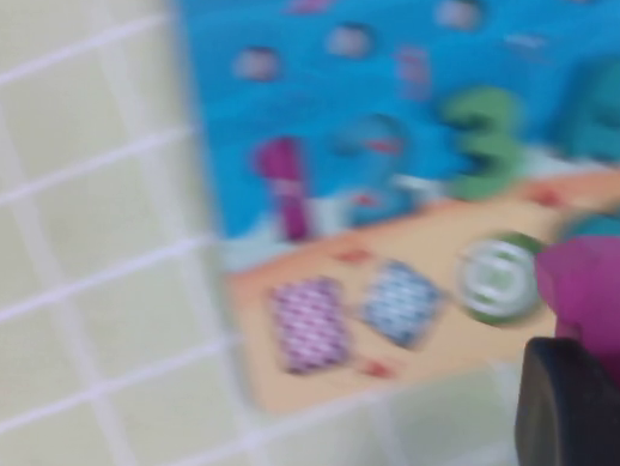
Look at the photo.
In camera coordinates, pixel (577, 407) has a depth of 8.8 centimeters.
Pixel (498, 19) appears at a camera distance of 24.6 centimeters.
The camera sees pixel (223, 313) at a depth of 26.0 centimeters.
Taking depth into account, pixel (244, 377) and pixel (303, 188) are 7.1 centimeters apart.
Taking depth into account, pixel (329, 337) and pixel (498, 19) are 12.3 centimeters apart.
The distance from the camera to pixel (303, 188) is 25.2 centimeters.
